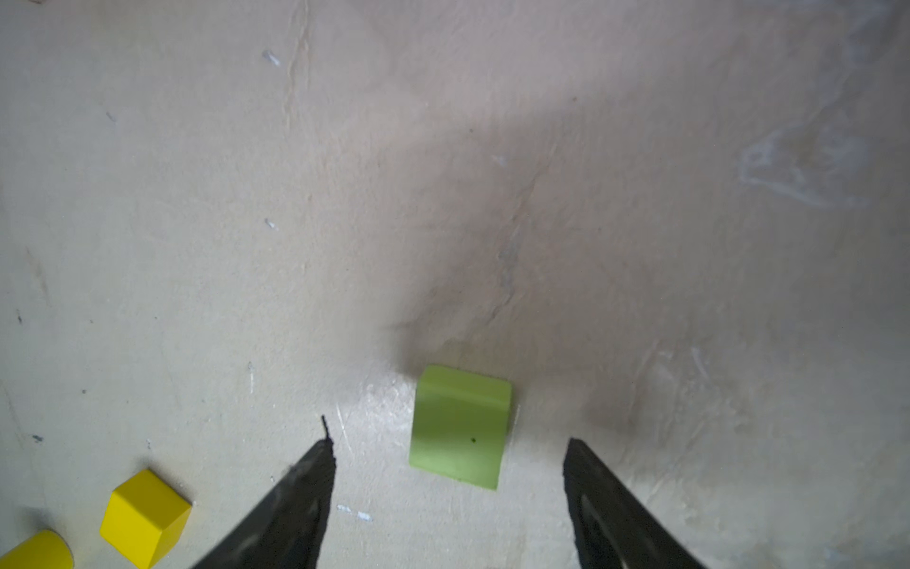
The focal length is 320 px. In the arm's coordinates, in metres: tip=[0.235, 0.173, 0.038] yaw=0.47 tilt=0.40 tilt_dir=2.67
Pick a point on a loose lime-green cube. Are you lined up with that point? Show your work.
Loose lime-green cube: pixel (460, 429)
Going straight down, the gripper lands at: (452, 444)
Gap right in the image ~ 0.003 m
Gap up in the image ~ 0.005 m
Image right, in the arm's axes = (cos(yaw), sin(yaw)) = (cos(0.47), sin(0.47)) = (0.892, 0.453)
Image up, in the arm's axes = (-sin(yaw), cos(yaw)) = (-0.453, 0.892)
Move = gap right * image right + gap up * image up = 0.003 * (0.892, 0.453) + 0.005 * (-0.453, 0.892) = (0.000, 0.006) m
New position = tip + move = (0.235, 0.173) + (0.000, 0.006) = (0.235, 0.179) m
Length of the move = sqrt(0.000**2 + 0.006**2) = 0.006 m
Lined up (within 0.02 m)? 0.006 < 0.02, so yes
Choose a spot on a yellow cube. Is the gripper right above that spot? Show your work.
Yellow cube: pixel (146, 517)
Going straight down, the gripper lands at: (452, 444)
Gap right in the image ~ -0.146 m
Gap up in the image ~ -0.057 m
Image right, in the arm's axes = (cos(yaw), sin(yaw)) = (cos(0.47), sin(0.47)) = (0.892, 0.453)
Image up, in the arm's axes = (-sin(yaw), cos(yaw)) = (-0.453, 0.892)
Move = gap right * image right + gap up * image up = -0.146 * (0.892, 0.453) + (-0.057) * (-0.453, 0.892) = (-0.104, -0.117) m
New position = tip + move = (0.235, 0.173) + (-0.104, -0.117) = (0.131, 0.056) m
Length of the move = sqrt((-0.104)**2 + (-0.117)**2) = 0.157 m
Lined up (within 0.02 m)? 0.157 >= 0.02, so no
